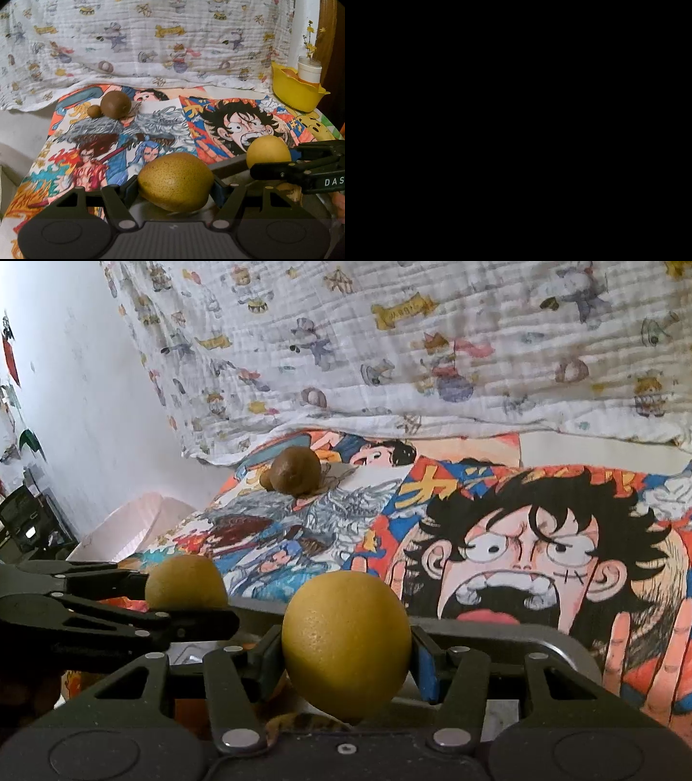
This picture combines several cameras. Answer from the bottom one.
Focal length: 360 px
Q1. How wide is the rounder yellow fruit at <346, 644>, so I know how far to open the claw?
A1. ~0.047 m

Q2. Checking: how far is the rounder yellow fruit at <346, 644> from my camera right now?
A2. ~0.113 m

